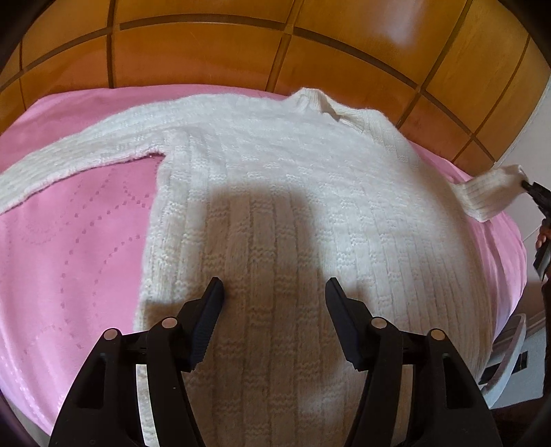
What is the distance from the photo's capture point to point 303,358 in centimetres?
11.2

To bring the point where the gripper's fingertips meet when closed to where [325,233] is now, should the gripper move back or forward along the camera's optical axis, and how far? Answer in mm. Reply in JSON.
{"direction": "forward", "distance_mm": 35}

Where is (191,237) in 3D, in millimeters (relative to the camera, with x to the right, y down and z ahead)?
(-57, 6, 139)

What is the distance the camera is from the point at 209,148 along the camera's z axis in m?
0.191

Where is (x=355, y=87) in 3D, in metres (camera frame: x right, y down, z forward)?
(0.199, -0.346, 0.409)

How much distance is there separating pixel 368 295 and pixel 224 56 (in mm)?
485

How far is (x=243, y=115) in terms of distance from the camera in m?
0.244

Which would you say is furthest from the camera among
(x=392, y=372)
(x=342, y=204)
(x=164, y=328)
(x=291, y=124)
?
(x=291, y=124)

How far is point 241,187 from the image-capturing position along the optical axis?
17.2 centimetres

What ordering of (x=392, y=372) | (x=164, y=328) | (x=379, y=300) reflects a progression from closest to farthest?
(x=392, y=372)
(x=164, y=328)
(x=379, y=300)

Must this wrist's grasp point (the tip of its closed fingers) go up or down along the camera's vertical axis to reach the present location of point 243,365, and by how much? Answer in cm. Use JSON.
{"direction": "down", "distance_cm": 4.3}

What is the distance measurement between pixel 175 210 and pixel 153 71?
42.8 centimetres

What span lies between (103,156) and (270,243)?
0.196 metres

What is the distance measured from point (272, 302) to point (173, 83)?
48.7 cm

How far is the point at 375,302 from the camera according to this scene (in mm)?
141

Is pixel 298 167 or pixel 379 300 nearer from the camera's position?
pixel 379 300

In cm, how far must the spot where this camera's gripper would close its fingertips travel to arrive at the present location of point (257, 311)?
2.0

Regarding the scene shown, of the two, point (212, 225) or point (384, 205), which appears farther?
point (384, 205)

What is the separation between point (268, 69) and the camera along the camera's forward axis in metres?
0.367

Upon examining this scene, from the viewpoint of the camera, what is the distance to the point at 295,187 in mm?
187

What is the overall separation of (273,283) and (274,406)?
0.264 feet

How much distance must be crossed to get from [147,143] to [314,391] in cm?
26.0

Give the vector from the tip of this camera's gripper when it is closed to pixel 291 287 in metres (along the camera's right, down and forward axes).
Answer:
(0.012, 0.004, 0.005)

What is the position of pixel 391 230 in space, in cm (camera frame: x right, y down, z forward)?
(11.4, 0.2, 18.6)

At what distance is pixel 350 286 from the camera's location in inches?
5.71

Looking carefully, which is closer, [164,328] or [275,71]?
[164,328]

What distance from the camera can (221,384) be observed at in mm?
93
